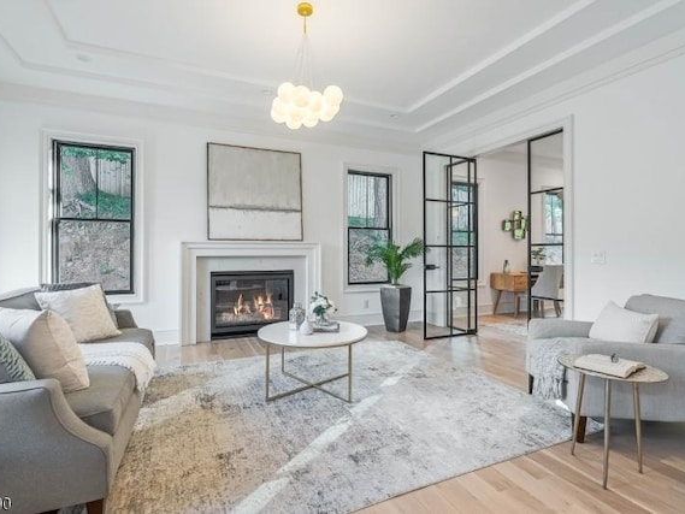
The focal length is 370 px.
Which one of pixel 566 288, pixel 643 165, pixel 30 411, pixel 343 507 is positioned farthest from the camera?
pixel 566 288

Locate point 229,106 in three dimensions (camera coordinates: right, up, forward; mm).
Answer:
(-1364, 1804, 4399)

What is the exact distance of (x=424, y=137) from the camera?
5.87 metres

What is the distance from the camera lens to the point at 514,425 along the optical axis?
2.50 m

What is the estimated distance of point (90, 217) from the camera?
417cm

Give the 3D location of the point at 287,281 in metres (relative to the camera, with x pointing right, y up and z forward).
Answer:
(-0.79, -0.34, 5.18)

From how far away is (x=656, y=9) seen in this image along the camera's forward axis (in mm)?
2769

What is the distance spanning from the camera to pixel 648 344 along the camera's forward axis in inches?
86.4

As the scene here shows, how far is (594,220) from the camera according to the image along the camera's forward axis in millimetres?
3719

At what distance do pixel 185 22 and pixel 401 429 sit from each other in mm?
3448

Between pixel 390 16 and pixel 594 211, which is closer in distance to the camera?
pixel 390 16

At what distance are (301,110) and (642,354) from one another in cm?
267

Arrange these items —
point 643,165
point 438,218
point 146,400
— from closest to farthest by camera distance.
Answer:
point 146,400 → point 643,165 → point 438,218

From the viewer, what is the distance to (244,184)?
485 centimetres

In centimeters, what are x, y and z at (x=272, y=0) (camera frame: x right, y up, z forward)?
(-51, 186, 268)

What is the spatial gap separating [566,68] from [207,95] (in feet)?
12.1

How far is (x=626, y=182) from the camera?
11.3 ft

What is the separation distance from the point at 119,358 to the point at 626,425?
328cm

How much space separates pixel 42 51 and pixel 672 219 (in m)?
5.63

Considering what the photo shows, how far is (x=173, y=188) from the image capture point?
14.8 ft

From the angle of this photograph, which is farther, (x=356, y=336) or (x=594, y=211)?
(x=594, y=211)

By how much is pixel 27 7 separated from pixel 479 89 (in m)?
4.17
